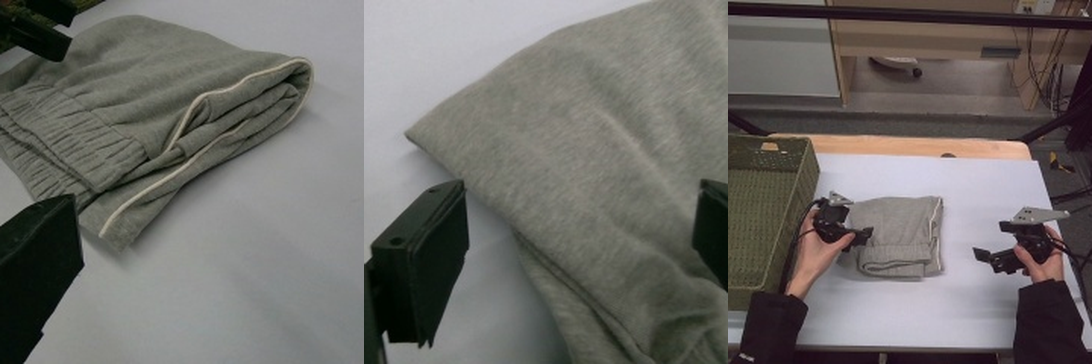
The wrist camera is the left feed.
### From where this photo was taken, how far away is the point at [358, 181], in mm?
205 millimetres

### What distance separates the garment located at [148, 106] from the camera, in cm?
24.5 centimetres

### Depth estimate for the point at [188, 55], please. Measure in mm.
292 millimetres

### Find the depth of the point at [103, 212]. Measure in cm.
20.1 centimetres

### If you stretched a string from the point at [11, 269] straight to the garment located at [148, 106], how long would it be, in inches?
7.7 inches

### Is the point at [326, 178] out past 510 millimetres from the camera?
Nope

